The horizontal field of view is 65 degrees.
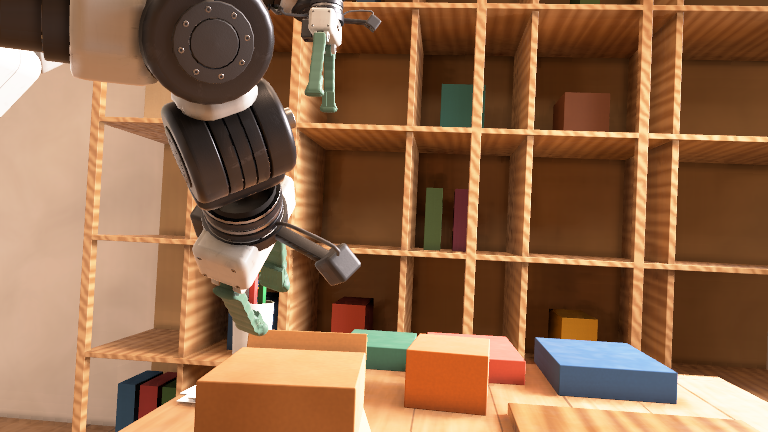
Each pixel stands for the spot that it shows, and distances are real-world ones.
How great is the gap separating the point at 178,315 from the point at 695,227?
8.086ft

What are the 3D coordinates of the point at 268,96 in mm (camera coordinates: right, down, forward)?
(-77, -80, 404)

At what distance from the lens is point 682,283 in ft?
8.992

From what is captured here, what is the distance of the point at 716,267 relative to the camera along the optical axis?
215.8 cm

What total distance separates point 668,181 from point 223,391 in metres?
2.044

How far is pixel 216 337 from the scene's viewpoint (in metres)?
2.697

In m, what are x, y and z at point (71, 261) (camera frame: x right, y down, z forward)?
(-1.606, 0.234, 3.114)

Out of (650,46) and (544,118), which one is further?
(544,118)

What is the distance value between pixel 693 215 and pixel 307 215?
1.736 meters

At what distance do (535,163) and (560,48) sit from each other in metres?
0.522

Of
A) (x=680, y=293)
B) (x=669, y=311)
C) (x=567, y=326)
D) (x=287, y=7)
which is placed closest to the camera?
(x=287, y=7)

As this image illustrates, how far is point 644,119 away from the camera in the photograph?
2198 millimetres

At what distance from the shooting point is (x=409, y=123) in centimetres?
230.2

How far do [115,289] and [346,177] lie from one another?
4.345 ft

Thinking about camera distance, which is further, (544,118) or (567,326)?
(544,118)

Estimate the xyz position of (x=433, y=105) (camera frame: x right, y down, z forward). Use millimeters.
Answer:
(235, -525, 2877)

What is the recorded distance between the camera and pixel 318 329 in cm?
289.6

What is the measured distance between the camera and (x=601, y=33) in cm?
247.9

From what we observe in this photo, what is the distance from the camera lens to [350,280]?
113.74 inches

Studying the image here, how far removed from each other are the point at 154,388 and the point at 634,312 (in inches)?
77.47

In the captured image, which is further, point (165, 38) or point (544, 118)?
point (544, 118)

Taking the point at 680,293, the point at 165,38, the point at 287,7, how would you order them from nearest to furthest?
the point at 165,38
the point at 287,7
the point at 680,293

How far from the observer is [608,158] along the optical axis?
2758mm
